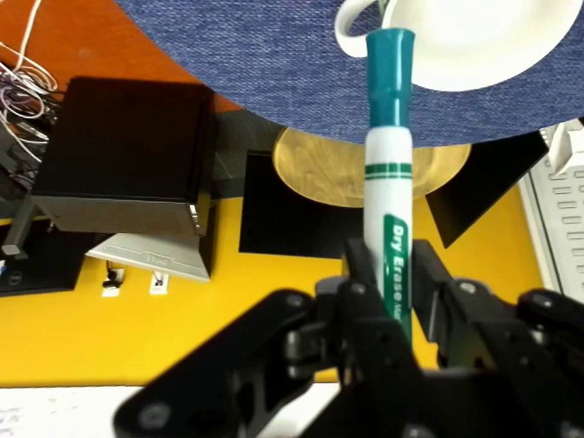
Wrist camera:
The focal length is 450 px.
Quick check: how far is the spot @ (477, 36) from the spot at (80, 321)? About 176 cm, straight-line.
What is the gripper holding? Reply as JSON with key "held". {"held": "dry erase marker"}
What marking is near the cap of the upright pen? Green bands run around its white barrel just below the cap.
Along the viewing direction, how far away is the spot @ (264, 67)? I'd estimate 43 cm.
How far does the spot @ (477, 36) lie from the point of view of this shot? 31 cm or so.
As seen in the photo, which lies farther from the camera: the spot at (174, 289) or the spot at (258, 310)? the spot at (174, 289)
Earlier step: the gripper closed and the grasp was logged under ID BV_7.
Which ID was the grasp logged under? Grasp ID BV_7
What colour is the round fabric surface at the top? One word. Blue
